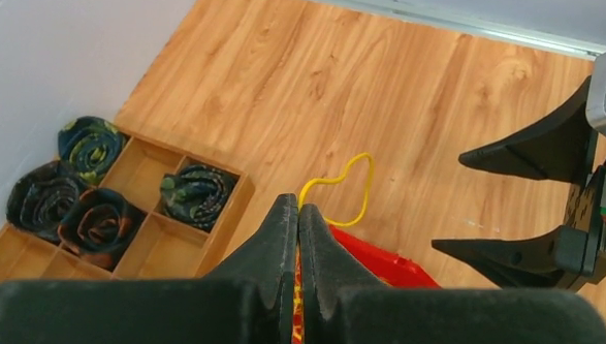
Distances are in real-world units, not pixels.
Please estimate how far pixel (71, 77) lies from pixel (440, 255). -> I'd say 0.517 metres.
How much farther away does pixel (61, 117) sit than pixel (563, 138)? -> by 0.302 metres
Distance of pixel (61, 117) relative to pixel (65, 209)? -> approx 0.131 metres
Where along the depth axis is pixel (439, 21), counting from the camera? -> That's 0.718 metres.
